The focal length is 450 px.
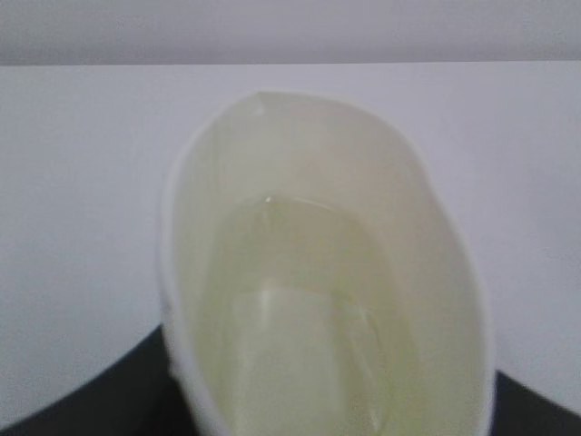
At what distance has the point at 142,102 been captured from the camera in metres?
0.303

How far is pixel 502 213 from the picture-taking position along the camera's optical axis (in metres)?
0.236

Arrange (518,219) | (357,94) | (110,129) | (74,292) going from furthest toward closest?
1. (357,94)
2. (110,129)
3. (518,219)
4. (74,292)

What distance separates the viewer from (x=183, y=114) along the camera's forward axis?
294mm

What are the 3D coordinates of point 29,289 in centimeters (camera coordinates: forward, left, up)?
(18.4, 10.6, -3.5)

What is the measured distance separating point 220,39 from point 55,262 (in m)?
0.248

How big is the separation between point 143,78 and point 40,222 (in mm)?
154

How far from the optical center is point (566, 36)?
16.09 inches

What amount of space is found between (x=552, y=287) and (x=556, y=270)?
12 millimetres

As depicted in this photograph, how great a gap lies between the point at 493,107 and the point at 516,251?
5.78 inches

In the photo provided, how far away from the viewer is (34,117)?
0.282 meters

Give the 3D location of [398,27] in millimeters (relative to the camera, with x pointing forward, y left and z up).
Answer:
(385, -93, 150)

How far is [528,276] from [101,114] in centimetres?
26.0

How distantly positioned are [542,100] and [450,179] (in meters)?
0.141

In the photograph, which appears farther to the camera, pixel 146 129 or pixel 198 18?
pixel 198 18

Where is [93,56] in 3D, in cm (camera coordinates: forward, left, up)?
(37.6, 16.5, 12.2)

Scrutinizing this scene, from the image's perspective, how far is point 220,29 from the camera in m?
0.371

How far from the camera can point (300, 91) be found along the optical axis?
1.036ft

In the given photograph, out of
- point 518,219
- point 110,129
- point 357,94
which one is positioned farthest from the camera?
point 357,94

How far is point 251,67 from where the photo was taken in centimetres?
35.3

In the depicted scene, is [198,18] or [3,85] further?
[198,18]

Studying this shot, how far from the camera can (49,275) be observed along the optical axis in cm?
18.9

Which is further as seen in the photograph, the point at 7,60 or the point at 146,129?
the point at 7,60
